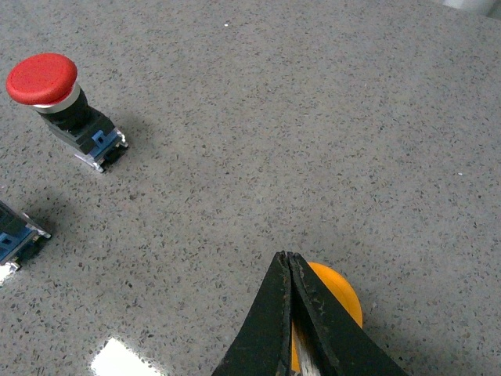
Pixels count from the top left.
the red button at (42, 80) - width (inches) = 1.4
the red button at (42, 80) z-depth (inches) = 6.7
